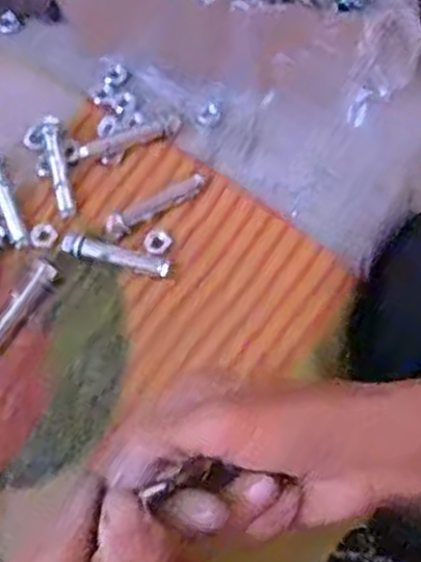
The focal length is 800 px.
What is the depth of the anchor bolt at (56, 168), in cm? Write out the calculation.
Opposite edges: (48, 117), (67, 218)
True size ≈ 5.6 cm
Size in pixels = √((67 − 48)² + (218 − 117)²) = 103 px
Distance from the camera = focal length × true size / size in pixels = 800 × 5.6 / 103 = 43.5 cm
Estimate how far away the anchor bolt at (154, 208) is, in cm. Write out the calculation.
Opposite edges: (104, 232), (205, 175)
True size ≈ 6.2 cm
Size in pixels = √((205 − 104)² + (232 − 175)²) = 116 px
Distance from the camera = focal length × true size / size in pixels = 800 × 6.2 / 116 = 42.8 cm
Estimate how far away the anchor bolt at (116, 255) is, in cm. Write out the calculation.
Opposite edges: (61, 241), (170, 269)
True size ≈ 5.9 cm
Size in pixels = √((170 − 61)² + (269 − 241)²) = 113 px
Distance from the camera = focal length × true size / size in pixels = 800 × 5.9 / 113 = 41.8 cm
